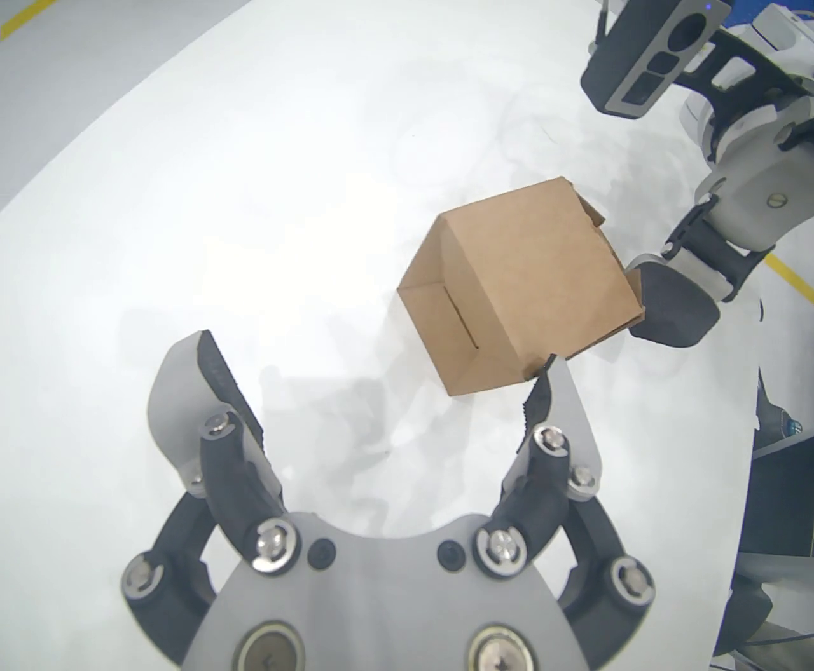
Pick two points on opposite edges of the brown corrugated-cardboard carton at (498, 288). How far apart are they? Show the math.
Actual span ≈ 10.9 cm
Edge pixels: (418, 329), (604, 237)
Span in the image = sqrt((604 - 418)^2 + (329 - 237)^2) = 208 px
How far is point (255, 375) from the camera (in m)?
0.173
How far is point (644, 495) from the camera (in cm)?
21.0
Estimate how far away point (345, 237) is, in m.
0.208
